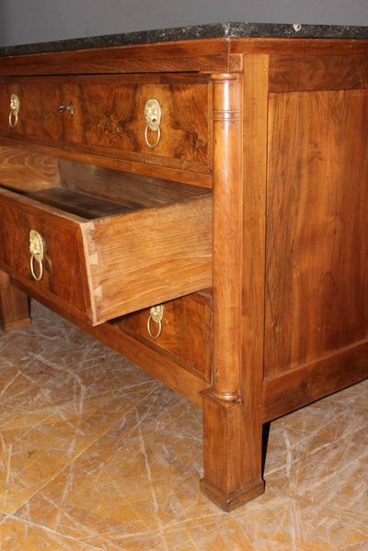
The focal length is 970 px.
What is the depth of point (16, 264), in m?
1.895
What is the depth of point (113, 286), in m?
1.641
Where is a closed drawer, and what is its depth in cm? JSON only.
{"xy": [178, 331], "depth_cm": 188.1}
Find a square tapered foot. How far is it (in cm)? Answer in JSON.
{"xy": [232, 497], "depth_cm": 179.9}
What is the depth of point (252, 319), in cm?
174.7
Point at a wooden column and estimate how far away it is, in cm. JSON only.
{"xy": [230, 302], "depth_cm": 171.5}
